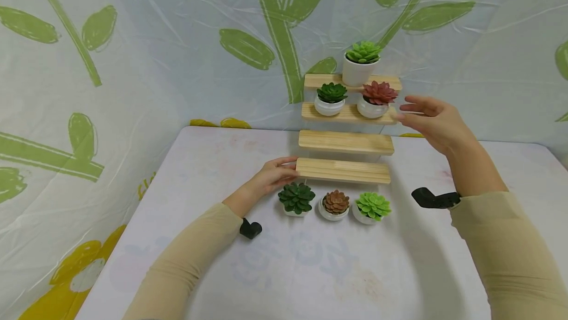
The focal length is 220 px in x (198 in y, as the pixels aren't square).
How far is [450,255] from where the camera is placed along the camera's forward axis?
42.4 cm

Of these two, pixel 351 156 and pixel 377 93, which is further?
pixel 351 156

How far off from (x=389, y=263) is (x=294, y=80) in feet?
1.51

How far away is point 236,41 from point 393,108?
1.181ft

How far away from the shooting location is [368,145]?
47.1 cm

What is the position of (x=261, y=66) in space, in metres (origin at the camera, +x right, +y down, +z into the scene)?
(-0.052, -0.228, 0.478)

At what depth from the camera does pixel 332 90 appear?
0.43 metres

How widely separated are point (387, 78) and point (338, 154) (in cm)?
20.8

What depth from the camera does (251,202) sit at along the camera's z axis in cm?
40.5

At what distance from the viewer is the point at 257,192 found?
16.36 inches

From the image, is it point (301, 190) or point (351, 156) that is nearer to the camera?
point (301, 190)

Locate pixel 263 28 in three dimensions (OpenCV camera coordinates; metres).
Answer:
(-0.040, -0.275, 0.411)

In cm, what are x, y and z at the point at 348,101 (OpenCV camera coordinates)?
(14.9, -14.8, 51.0)

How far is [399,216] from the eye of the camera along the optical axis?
0.47 metres

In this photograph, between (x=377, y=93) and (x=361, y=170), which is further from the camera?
(x=361, y=170)

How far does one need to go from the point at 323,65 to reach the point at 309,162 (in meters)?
0.23

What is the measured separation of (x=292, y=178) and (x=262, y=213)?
0.11 m

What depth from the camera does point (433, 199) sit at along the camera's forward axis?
0.35 m

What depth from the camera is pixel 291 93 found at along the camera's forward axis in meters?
0.55

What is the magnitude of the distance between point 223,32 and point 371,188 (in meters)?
0.48

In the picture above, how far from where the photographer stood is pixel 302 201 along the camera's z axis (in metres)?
0.43
